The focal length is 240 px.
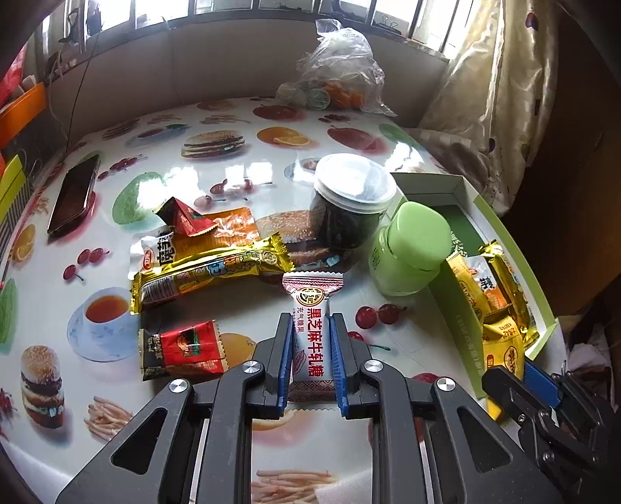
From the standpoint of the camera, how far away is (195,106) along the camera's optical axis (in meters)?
0.38

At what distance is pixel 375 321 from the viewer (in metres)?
0.18

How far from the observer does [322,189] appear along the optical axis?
0.18m

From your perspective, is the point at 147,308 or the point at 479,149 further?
the point at 479,149

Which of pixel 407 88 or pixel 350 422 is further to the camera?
pixel 407 88

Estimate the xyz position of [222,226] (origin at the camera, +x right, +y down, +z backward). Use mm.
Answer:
(-78, -31, -206)

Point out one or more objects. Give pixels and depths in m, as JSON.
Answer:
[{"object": "white sesame candy", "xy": [313, 330], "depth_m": 0.110}]

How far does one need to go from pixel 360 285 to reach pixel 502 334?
121 millimetres

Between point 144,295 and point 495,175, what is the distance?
77.1cm

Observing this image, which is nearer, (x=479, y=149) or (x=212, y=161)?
(x=212, y=161)

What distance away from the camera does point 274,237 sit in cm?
19.5

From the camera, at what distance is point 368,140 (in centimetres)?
36.0

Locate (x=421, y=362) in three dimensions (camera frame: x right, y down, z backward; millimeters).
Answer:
(90, 82, -164)

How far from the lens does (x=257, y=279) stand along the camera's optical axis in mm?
186

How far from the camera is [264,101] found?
0.41 meters

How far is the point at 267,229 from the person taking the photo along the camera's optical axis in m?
0.22

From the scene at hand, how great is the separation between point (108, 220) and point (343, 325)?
0.27 meters

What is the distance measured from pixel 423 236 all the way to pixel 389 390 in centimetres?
11.8
